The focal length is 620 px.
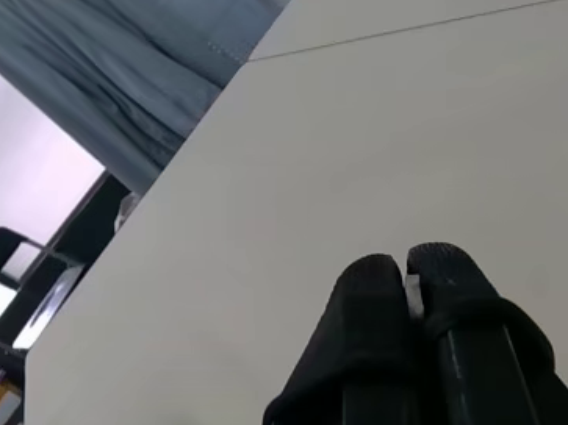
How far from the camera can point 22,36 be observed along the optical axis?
1.28m

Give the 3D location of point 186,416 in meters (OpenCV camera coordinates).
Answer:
(-0.046, 0.098, 0.302)

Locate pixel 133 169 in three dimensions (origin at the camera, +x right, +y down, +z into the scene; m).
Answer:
(-0.325, -0.094, 1.392)

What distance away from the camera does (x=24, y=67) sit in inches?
50.51

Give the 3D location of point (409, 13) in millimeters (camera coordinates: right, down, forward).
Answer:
(81, -129, 396)

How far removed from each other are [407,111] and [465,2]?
3.15 inches

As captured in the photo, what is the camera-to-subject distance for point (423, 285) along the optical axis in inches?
3.06

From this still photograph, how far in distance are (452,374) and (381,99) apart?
0.30 metres

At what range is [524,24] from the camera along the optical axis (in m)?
0.27

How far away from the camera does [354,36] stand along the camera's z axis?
45.2 centimetres

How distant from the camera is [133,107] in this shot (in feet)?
4.44

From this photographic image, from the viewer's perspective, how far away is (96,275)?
0.64m

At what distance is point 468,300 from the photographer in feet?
0.23

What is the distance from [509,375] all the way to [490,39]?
0.851 feet

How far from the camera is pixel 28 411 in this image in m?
0.53

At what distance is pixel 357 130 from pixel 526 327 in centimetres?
28.7
